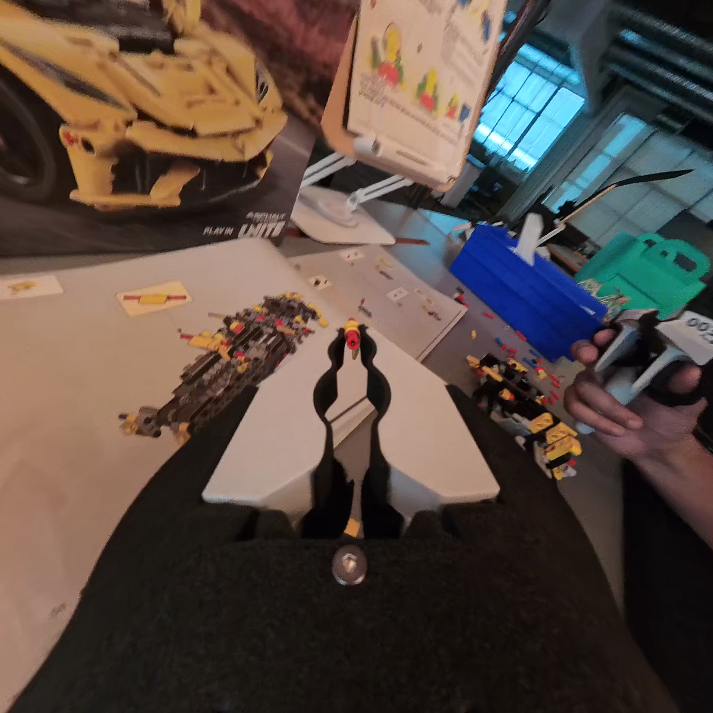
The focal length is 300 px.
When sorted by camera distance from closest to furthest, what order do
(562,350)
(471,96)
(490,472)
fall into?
(490,472) < (471,96) < (562,350)

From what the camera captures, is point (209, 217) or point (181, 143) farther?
point (209, 217)

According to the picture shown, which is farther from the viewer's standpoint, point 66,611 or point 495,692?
point 66,611

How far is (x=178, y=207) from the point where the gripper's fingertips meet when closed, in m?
0.200

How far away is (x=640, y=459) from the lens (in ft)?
1.063

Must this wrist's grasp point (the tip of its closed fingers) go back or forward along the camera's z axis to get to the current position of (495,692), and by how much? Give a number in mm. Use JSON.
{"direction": "back", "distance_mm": 115}

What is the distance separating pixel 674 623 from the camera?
0.232 meters

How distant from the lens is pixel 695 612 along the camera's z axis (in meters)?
0.252

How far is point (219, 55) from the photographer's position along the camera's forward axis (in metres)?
0.193

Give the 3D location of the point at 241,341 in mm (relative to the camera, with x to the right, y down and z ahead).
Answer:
(-86, -12, 223)

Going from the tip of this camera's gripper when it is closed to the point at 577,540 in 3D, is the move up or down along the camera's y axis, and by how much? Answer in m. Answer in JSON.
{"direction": "down", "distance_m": 0.049}

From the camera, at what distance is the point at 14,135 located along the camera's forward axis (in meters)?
0.157

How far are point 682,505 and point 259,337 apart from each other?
475 millimetres

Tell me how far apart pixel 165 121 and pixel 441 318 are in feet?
1.200

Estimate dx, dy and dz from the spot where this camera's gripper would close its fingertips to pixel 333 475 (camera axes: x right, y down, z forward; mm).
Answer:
(-16, 94, 47)

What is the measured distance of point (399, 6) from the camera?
0.304 m

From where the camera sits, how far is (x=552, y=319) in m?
0.521

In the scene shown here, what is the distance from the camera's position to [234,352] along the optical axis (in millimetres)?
215

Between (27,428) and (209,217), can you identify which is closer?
(27,428)

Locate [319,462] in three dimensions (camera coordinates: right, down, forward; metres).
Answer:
(-0.009, 0.025, 0.071)

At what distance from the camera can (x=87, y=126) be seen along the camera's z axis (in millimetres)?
173

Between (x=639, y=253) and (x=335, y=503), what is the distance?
1.474 m

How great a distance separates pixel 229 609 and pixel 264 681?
0.40 inches

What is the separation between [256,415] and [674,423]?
1.245ft

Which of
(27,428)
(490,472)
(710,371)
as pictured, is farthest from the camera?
(710,371)

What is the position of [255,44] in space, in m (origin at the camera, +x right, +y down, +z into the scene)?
(-0.069, -0.212, 0.203)

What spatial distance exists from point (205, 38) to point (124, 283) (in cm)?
16.2
